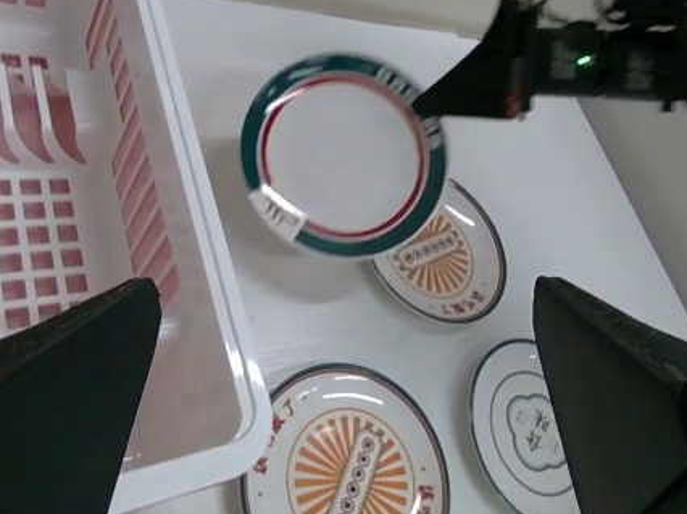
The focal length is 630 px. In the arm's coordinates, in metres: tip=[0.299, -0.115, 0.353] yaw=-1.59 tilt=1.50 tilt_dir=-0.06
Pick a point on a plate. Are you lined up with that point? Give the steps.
Plate: at (345, 495)
Where the gripper would land, going straight down: (149, 467)
Error right in the image ≈ 0.176 m
Error up in the image ≈ 0.029 m (measured in the arm's xy plane; from this camera angle, the point appears below the landing spot)
Image right, in the arm's axes = (cos(yaw), sin(yaw)) = (cos(-1.59), sin(-1.59)) = (-0.019, -1.000)
Image up, in the arm's axes = (-sin(yaw), cos(yaw)) = (1.000, -0.019)
Move = error right · image right + error up · image up = 0.176 · (-0.019, -1.000) + 0.029 · (1.000, -0.019) = (0.026, -0.177) m
Goal = tip + move = (0.299, -0.115) + (0.026, -0.177) = (0.325, -0.292) m
Distance to move = √(0.026² + (-0.177)²) = 0.179 m
Lined up (within 0.02 m)? 0.179 ≥ 0.02, so no
